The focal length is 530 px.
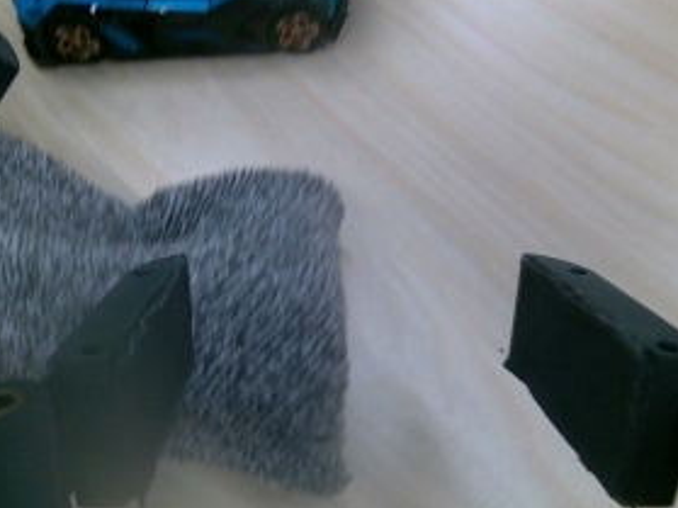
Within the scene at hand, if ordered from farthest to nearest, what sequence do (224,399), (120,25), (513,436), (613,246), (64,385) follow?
(120,25) > (613,246) > (513,436) > (224,399) > (64,385)

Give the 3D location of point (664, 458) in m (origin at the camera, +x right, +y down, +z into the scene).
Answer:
(0.043, 0.027, 0.072)

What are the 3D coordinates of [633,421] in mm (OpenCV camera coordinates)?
(39, 22, 72)

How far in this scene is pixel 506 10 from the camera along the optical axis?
0.230 metres

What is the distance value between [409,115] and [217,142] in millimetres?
73

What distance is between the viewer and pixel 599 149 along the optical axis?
196 mm

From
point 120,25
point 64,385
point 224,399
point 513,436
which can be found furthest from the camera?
point 120,25

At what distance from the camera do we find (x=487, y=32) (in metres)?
0.224

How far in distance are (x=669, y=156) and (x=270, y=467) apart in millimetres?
174

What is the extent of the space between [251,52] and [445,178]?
0.096 meters

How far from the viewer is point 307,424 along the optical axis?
0.134m

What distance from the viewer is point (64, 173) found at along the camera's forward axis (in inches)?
6.70

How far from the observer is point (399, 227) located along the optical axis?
180 mm

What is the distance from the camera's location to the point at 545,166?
0.193 meters

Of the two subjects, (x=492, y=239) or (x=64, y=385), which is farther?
(x=492, y=239)

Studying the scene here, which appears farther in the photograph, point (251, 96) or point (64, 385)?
point (251, 96)

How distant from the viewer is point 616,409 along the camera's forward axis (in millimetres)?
75

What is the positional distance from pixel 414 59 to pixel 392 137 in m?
0.042

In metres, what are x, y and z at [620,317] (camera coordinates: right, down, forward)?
(0.040, 0.009, 0.078)

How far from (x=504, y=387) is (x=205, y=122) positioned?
0.140 m

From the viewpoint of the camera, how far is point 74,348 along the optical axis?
67mm

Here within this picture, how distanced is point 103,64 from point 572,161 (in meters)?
0.187
